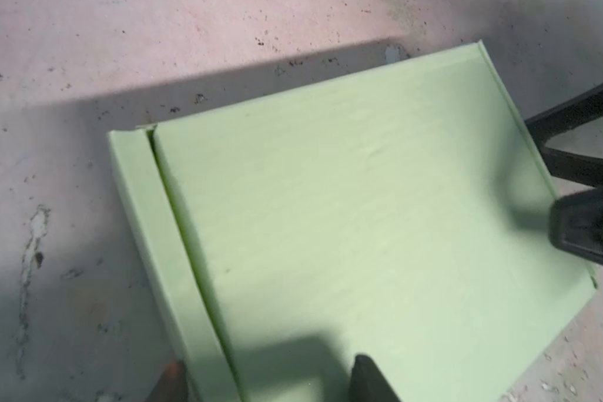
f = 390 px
the lid seen at 360,221 camera distance (cm): 11.7
left-right and up-down from the gripper axis to the lid seen at 360,221 (cm; count right and up as positive): (+2.9, +1.7)
